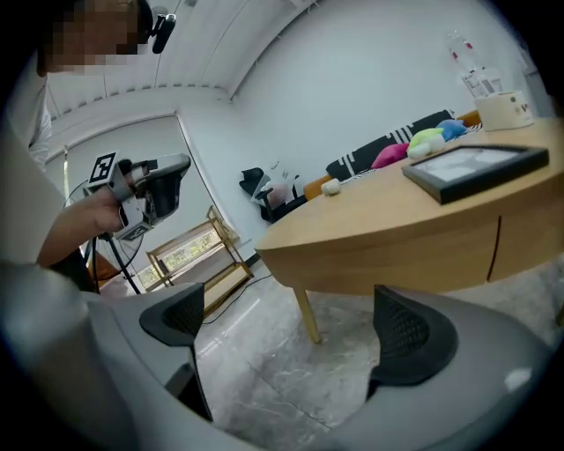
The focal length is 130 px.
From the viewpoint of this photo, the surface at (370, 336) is 1 foot away.
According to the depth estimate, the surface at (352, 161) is 4 feet from the camera.
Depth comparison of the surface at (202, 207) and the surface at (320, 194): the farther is the surface at (202, 207).
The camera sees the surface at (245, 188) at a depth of 5 feet.
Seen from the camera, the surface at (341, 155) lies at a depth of 5 feet.
